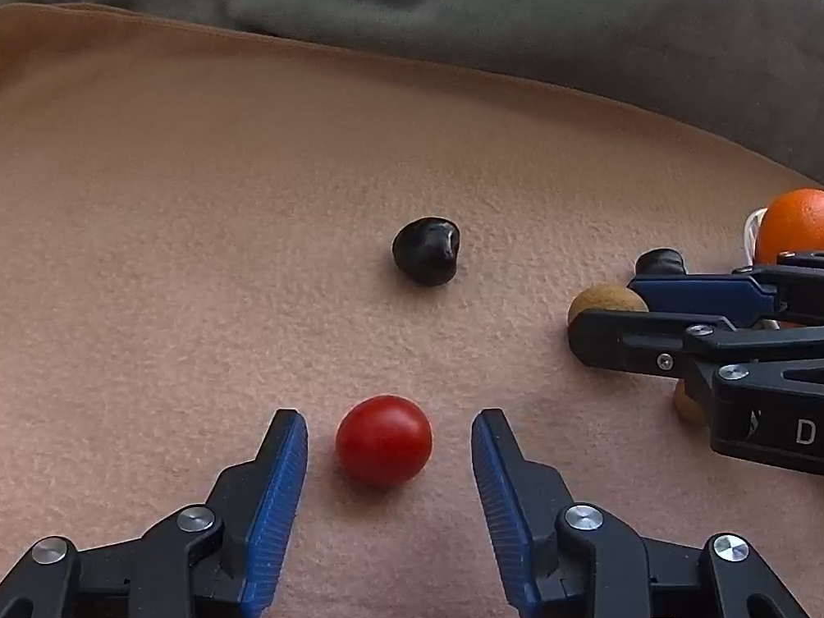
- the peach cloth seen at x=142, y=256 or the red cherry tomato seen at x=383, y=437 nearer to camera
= red cherry tomato
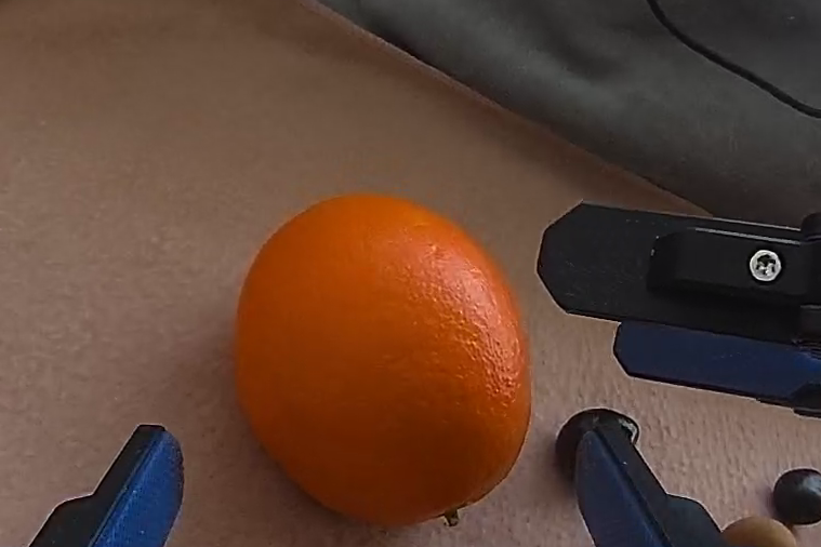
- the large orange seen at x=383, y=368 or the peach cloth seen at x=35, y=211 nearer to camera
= large orange
